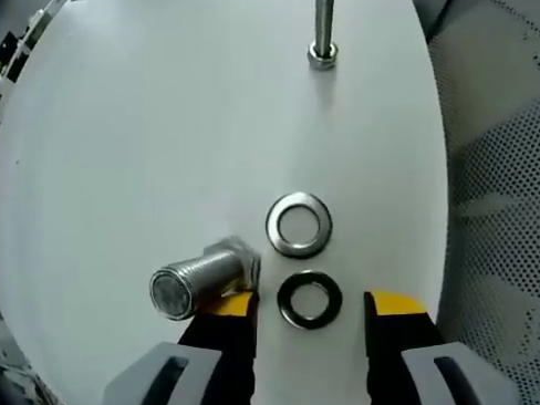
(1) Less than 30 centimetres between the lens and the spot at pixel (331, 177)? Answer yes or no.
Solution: yes
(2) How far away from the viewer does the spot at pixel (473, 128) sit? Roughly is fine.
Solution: Roughly 12 centimetres from the viewpoint.
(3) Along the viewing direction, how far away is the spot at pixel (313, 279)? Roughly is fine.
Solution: Looks like 13 centimetres.
